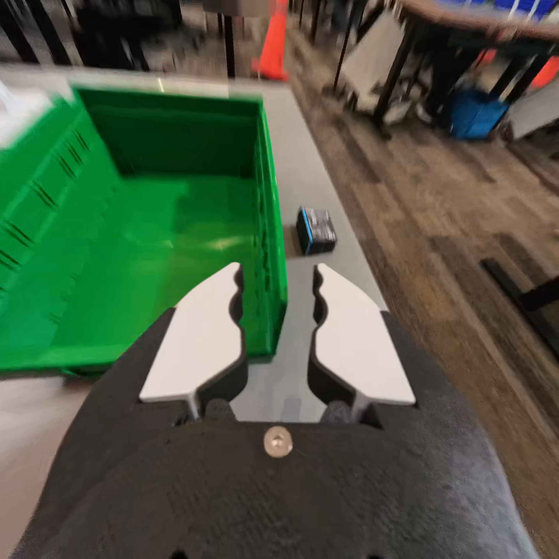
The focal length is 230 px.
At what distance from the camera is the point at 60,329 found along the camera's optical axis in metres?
0.212

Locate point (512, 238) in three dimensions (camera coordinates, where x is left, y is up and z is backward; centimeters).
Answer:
(-142.4, 25.0, -143.4)

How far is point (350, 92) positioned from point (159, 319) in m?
2.774

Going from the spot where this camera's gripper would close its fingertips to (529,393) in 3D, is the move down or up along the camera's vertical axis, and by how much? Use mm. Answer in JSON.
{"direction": "down", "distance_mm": 458}

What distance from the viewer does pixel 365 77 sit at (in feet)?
6.553

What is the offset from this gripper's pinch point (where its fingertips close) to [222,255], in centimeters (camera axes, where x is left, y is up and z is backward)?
(6.7, 2.2, -13.1)

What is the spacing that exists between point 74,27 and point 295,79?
1.881m

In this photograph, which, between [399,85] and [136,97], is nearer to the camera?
[136,97]

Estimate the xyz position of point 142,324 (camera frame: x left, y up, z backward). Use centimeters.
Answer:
(13.0, -4.3, -22.2)

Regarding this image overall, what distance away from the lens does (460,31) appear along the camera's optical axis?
1.426 m

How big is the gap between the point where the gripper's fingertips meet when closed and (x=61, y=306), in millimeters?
218

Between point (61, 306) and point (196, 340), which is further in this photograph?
point (61, 306)

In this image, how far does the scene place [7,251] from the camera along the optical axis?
0.581 ft

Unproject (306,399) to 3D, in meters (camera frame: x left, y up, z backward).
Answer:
(-0.024, -0.104, -0.204)

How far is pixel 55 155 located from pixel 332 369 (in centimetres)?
31.2

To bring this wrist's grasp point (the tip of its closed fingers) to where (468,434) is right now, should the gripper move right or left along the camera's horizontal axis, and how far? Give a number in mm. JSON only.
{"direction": "right", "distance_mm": 45}

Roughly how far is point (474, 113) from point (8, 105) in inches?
109.39

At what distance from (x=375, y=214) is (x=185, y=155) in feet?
4.410

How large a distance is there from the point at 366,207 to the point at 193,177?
4.380ft

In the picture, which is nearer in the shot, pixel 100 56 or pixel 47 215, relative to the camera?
pixel 47 215

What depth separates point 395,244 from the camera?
1315mm

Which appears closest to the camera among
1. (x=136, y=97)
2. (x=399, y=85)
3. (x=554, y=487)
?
(x=136, y=97)

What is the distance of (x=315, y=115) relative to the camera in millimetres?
2099

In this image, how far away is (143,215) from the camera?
0.297 metres

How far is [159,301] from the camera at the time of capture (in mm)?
237

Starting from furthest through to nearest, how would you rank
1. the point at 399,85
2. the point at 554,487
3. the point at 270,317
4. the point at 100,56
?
1. the point at 399,85
2. the point at 100,56
3. the point at 554,487
4. the point at 270,317

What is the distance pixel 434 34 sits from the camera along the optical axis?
5.140 feet
